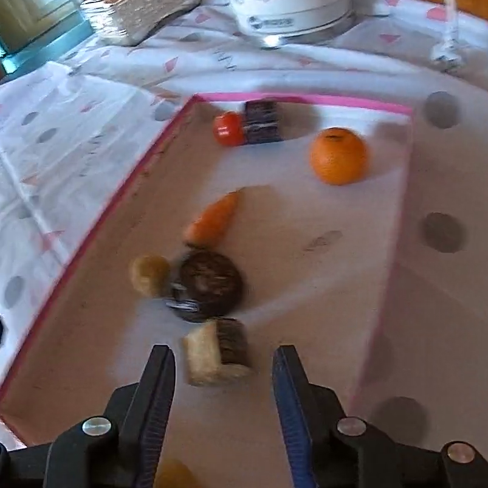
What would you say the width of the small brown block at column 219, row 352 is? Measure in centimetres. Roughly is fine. About 3 centimetres, judging by the image.
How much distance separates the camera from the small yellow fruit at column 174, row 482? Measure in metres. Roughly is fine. It's about 0.17 metres away.
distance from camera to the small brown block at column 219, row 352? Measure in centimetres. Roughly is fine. Around 17 centimetres.
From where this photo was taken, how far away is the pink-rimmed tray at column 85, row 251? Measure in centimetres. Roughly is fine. Maybe 25 centimetres.
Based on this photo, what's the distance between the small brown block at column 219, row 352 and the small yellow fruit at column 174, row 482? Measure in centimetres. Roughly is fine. It's about 7 centimetres.
